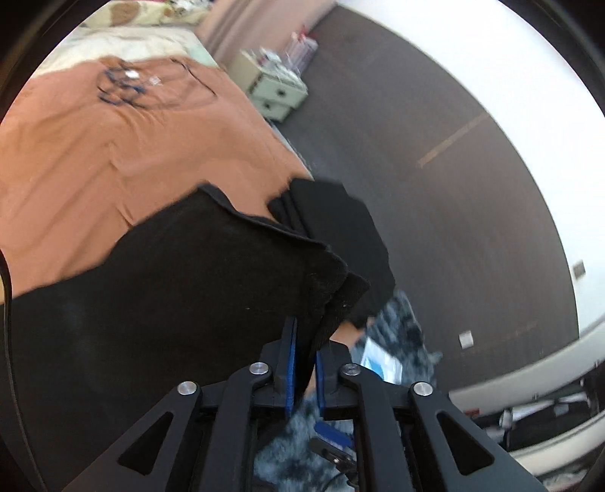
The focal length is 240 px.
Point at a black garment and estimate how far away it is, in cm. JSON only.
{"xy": [320, 210], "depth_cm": 43.1}
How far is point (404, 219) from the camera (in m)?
1.127
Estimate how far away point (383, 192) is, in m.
1.157
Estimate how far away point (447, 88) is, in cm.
76.3
